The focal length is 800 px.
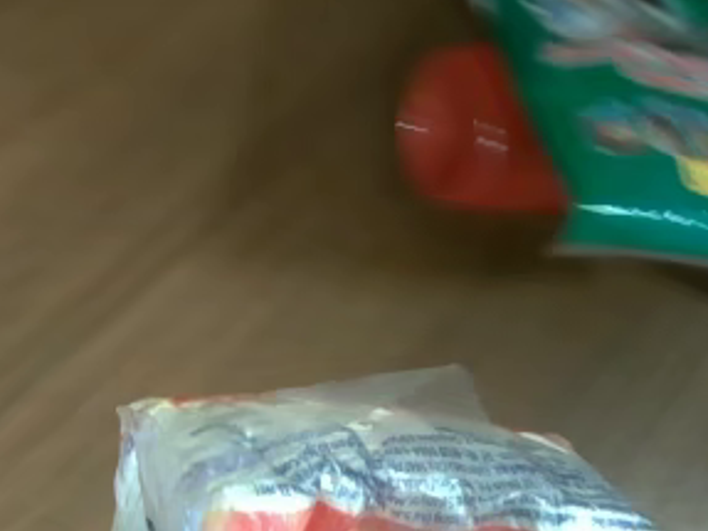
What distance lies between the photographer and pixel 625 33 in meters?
0.280

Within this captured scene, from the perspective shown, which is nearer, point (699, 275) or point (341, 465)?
point (341, 465)

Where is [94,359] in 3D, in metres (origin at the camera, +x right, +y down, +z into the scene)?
(-0.089, 0.032, 0.263)

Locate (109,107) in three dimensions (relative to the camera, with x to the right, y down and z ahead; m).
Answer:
(-0.094, -0.060, 0.300)

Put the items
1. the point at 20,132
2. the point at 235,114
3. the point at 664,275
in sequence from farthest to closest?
the point at 664,275 > the point at 235,114 > the point at 20,132

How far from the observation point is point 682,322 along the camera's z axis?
35.2cm

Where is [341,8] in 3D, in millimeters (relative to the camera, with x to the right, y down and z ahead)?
(-7, -110, 355)

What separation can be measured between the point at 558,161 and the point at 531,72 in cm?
3.5

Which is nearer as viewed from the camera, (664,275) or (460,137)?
(460,137)

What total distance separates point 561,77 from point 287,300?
0.383 ft

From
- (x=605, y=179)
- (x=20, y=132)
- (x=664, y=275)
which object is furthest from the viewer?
(x=664, y=275)

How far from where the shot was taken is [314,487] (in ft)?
0.295

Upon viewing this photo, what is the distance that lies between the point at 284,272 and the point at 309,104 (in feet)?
0.246

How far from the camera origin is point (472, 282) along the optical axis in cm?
32.5

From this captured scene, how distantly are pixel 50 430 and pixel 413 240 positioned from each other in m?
0.156

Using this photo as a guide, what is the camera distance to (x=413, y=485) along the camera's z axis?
10.0cm

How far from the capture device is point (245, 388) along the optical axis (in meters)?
0.278

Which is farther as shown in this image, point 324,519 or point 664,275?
point 664,275

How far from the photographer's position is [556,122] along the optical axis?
24.7 centimetres

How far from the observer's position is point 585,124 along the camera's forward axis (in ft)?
0.807

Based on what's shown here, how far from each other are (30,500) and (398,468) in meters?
0.181

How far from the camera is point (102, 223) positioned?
282 mm

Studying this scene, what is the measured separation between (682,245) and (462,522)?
16.8 cm
